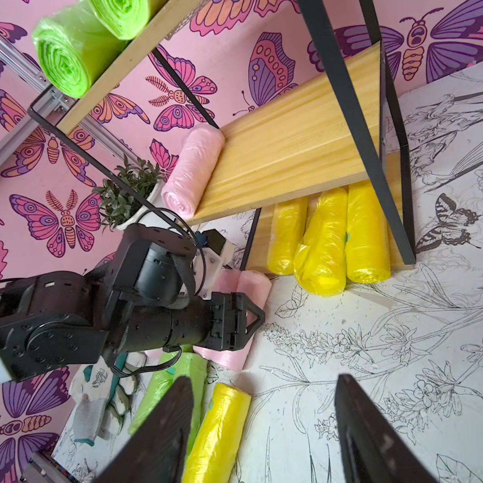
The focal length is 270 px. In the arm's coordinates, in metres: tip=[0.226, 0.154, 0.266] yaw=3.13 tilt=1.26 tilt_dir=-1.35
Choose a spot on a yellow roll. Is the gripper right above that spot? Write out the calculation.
Yellow roll: at (217, 445)
Spot straight below the gripper: (426, 457)
Gap right in the image ≈ -0.220 m
Gap up in the image ≈ 0.016 m
Image right, in the arm's axes = (cos(yaw), sin(yaw)) = (cos(3.13), sin(3.13)) = (-1.000, 0.012)
Image up, in the arm's axes = (-sin(yaw), cos(yaw)) = (-0.012, -1.000)
Move = gap right · image right + gap up · image up = -0.220 · (-1.000, 0.012) + 0.016 · (-0.012, -1.000) = (0.220, -0.019) m
Goal = tip + move = (0.226, 0.154) + (0.220, -0.019) = (0.446, 0.135) m
Length of the move = √(0.220² + (-0.019)²) = 0.221 m
Lined up (within 0.02 m)? 0.221 ≥ 0.02, so no
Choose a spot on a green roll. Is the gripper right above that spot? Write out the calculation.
Green roll: at (77, 47)
Spot straight below the gripper: (426, 457)
Gap right in the image ≈ -0.104 m
Gap up in the image ≈ 0.227 m
Image right, in the arm's axes = (cos(yaw), sin(yaw)) = (cos(3.13), sin(3.13)) = (-1.000, 0.012)
Image up, in the arm's axes = (-sin(yaw), cos(yaw)) = (-0.012, -1.000)
Move = gap right · image right + gap up · image up = -0.104 · (-1.000, 0.012) + 0.227 · (-0.012, -1.000) = (0.101, -0.228) m
Goal = tip + move = (0.226, 0.154) + (0.101, -0.228) = (0.327, -0.074) m
Length of the move = √(0.101² + (-0.228)²) = 0.249 m
Lined up (within 0.02 m)? 0.249 ≥ 0.02, so no
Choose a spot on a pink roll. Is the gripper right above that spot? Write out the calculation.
Pink roll: at (198, 158)
Spot straight below the gripper: (426, 457)
Gap right in the image ≈ -0.139 m
Gap up in the image ≈ 0.300 m
Image right, in the arm's axes = (cos(yaw), sin(yaw)) = (cos(3.13), sin(3.13)) = (-1.000, 0.012)
Image up, in the arm's axes = (-sin(yaw), cos(yaw)) = (-0.012, -1.000)
Move = gap right · image right + gap up · image up = -0.139 · (-1.000, 0.012) + 0.300 · (-0.012, -1.000) = (0.135, -0.302) m
Goal = tip + move = (0.226, 0.154) + (0.135, -0.302) = (0.361, -0.148) m
Length of the move = √(0.135² + (-0.302)²) = 0.331 m
Lined up (within 0.02 m)? 0.331 ≥ 0.02, so no
